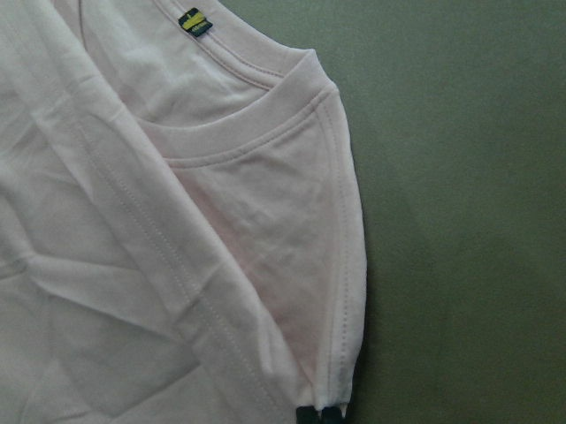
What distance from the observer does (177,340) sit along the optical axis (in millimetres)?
185

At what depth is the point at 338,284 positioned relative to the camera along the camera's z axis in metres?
0.169

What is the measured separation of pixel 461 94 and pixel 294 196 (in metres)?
0.085

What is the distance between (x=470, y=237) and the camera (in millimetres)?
168

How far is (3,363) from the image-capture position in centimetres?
20.2

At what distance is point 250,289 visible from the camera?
179 mm

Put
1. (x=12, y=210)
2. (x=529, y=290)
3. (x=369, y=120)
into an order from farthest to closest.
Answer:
(x=12, y=210)
(x=369, y=120)
(x=529, y=290)

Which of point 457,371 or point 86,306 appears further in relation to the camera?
point 86,306

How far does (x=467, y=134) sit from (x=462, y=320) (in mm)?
77

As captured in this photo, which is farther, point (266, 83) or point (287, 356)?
point (266, 83)

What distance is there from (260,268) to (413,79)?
4.31 inches

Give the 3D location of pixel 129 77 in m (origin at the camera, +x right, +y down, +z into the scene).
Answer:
(-0.080, -0.069, 0.212)

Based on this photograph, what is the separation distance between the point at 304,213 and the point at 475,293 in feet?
0.253

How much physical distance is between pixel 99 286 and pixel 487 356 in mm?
174

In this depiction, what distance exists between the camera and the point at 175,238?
189mm

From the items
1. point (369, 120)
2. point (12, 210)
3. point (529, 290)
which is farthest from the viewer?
point (12, 210)

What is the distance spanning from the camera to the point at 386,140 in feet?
0.595

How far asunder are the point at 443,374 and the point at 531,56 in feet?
0.455

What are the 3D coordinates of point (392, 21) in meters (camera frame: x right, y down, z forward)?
(0.050, -0.088, 0.190)

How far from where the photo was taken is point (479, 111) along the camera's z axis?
175 millimetres

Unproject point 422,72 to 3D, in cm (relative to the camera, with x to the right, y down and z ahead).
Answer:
(6.2, -6.2, 18.3)

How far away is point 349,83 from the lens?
189 millimetres

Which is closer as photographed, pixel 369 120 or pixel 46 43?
pixel 369 120
